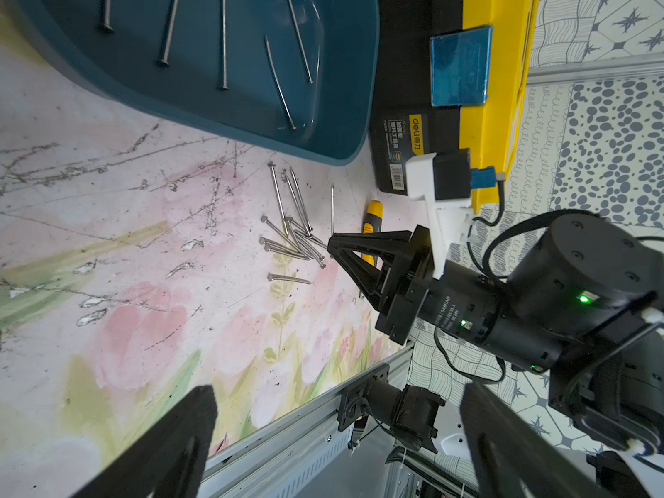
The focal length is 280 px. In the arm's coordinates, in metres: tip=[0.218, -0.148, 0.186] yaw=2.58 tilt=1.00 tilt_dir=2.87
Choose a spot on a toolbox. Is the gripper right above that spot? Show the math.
Toolbox: pixel (414, 127)
Going straight down, the gripper lands at: (126, 289)
Offset right in the image ≈ 0.308 m
Offset up in the image ≈ 0.125 m
Image right, in the arm's axes = (cos(yaw), sin(yaw)) = (cos(2.58), sin(2.58)) = (-0.846, 0.533)
Image up, in the arm's axes = (-sin(yaw), cos(yaw)) = (-0.533, -0.846)
Move = offset right · image right + offset up · image up = 0.308 · (-0.846, 0.533) + 0.125 · (-0.533, -0.846) = (-0.327, 0.058) m
Target = tip + move = (0.218, -0.148) + (-0.327, 0.058) = (-0.109, -0.090) m
Distance to move = √((-0.327)² + 0.058²) = 0.332 m
Lined up (within 0.02 m)? 0.332 ≥ 0.02, so no
